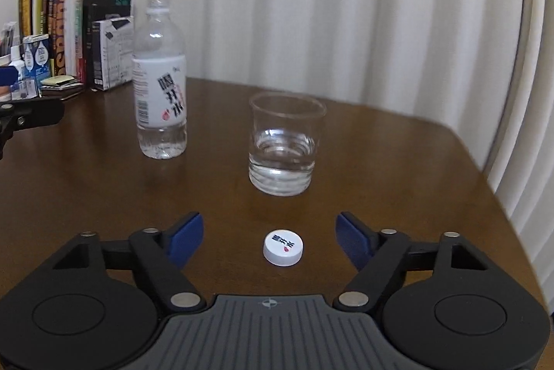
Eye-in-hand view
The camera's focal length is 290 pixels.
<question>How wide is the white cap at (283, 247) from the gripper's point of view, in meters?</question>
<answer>0.029 m</answer>
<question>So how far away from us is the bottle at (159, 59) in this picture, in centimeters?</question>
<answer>26.7 cm</answer>
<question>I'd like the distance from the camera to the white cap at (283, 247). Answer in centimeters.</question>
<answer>20.2 cm</answer>
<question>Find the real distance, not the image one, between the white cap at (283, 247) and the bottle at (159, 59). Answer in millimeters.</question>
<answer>213 mm</answer>
